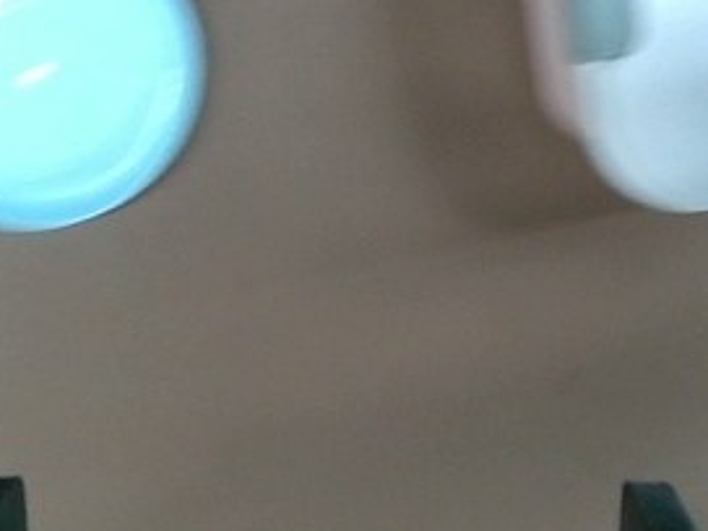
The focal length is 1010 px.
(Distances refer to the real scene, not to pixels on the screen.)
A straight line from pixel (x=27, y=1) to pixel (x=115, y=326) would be 20 cm long.
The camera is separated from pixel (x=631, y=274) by 68 cm.
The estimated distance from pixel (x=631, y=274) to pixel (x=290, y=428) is 25 cm.
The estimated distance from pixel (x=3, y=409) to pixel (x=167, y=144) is 19 cm.
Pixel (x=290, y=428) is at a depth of 66 cm.
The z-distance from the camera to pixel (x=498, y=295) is 67 cm.
